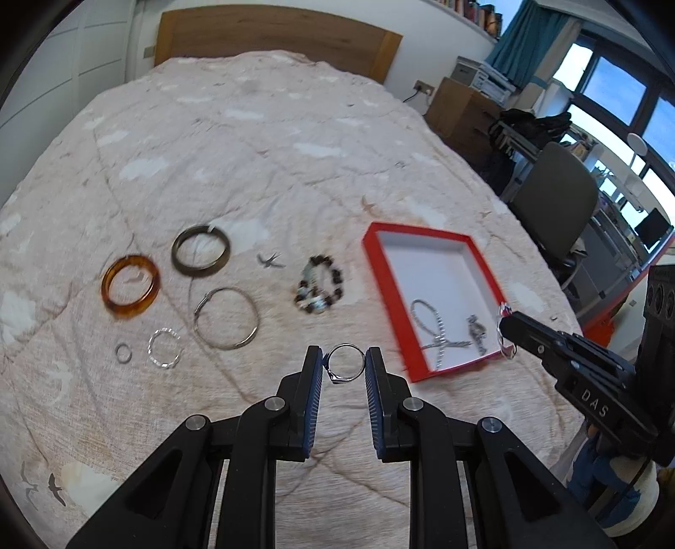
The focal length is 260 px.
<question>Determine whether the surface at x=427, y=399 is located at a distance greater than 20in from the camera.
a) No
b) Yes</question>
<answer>a)</answer>
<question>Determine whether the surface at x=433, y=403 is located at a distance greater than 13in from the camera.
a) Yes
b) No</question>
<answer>b)</answer>
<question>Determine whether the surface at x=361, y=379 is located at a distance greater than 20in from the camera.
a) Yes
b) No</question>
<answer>b)</answer>
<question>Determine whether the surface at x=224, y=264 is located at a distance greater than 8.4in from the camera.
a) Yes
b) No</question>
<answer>a)</answer>
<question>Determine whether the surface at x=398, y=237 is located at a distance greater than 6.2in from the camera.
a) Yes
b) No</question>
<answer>a)</answer>
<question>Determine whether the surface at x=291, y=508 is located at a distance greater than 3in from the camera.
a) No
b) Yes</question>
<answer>b)</answer>
